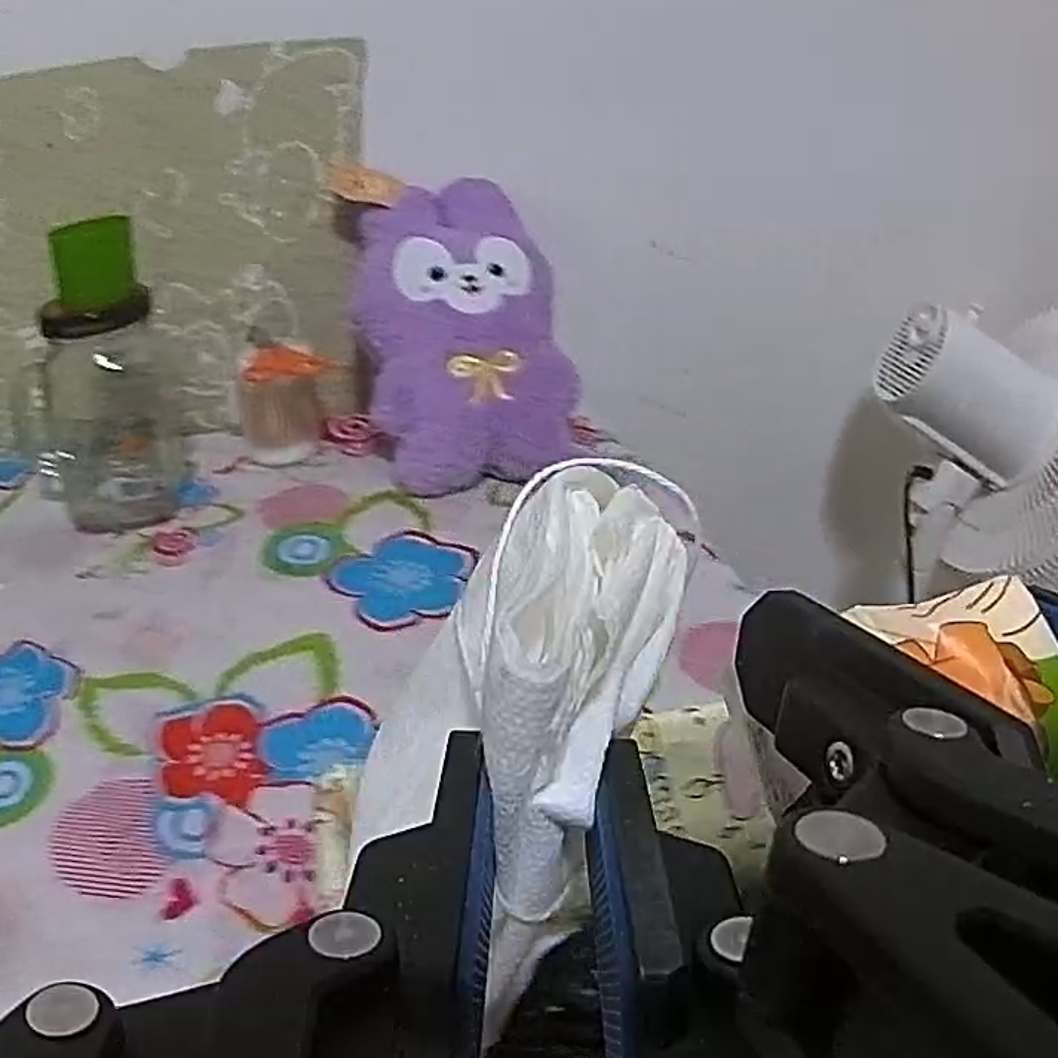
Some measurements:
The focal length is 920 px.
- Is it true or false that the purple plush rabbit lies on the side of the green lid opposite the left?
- true
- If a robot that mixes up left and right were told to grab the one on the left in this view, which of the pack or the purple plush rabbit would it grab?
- the pack
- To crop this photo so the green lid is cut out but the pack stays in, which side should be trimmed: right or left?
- left
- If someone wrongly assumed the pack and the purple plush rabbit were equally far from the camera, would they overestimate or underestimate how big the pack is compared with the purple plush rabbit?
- overestimate
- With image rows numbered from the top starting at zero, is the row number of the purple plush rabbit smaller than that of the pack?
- yes
